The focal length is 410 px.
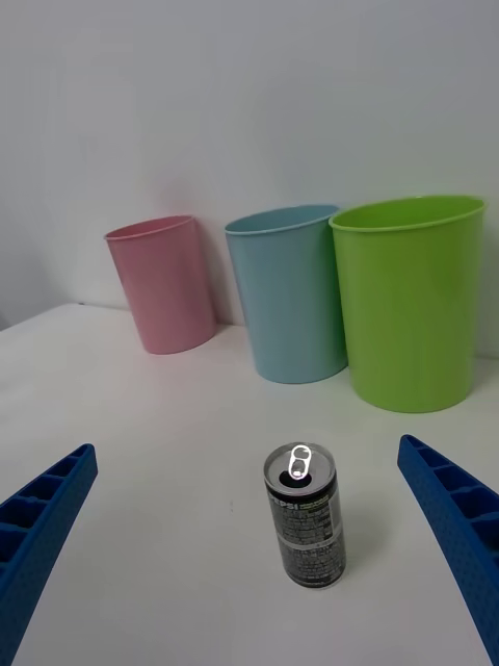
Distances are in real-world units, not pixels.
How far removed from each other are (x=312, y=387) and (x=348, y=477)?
0.172m

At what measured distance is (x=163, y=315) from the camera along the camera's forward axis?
720 millimetres

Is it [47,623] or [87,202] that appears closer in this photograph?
[47,623]

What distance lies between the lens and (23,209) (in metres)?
1.118

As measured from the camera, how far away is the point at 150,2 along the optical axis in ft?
2.042

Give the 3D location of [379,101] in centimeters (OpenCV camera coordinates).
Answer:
(16.7, -29.1, 50.2)

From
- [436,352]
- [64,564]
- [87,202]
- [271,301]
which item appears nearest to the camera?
[64,564]

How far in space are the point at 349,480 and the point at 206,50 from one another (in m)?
0.627

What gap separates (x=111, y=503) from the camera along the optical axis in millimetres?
434

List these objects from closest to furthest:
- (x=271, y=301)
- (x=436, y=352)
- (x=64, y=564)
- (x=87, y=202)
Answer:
(x=64, y=564) < (x=436, y=352) < (x=271, y=301) < (x=87, y=202)

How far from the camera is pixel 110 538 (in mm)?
391

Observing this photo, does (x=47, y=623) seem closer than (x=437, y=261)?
Yes

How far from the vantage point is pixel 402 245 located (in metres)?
0.392

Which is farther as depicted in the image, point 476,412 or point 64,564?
point 476,412

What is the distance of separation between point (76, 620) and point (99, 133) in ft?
2.683

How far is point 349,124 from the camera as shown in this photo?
0.535m

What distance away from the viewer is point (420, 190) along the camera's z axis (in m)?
0.518

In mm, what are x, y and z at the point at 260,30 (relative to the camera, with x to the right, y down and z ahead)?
(21, -416, 549)

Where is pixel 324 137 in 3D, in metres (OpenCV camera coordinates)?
(0.110, -0.274, 0.561)

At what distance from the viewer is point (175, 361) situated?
71.9 cm

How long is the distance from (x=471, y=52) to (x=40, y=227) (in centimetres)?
104.8

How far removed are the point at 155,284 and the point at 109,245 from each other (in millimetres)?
103

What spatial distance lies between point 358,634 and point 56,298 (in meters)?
1.186
